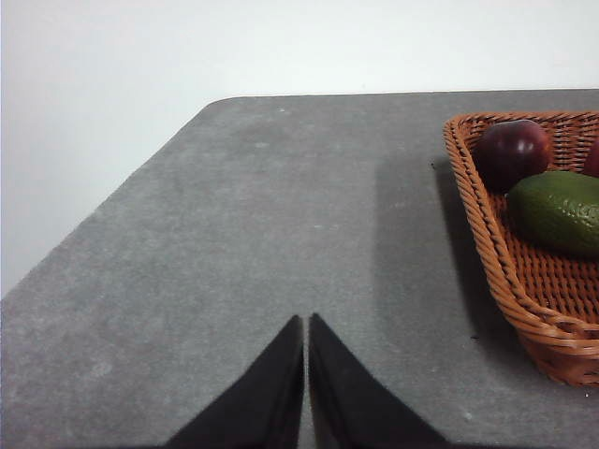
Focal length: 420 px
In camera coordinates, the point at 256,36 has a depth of 667 millimeters.
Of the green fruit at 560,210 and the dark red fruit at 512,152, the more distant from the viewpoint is the dark red fruit.
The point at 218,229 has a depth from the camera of 383 millimeters.
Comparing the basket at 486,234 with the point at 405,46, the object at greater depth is the point at 405,46.
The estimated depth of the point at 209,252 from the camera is 356 millimeters.
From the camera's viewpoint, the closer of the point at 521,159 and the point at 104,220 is the point at 521,159.
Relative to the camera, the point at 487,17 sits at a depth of 619 millimeters.
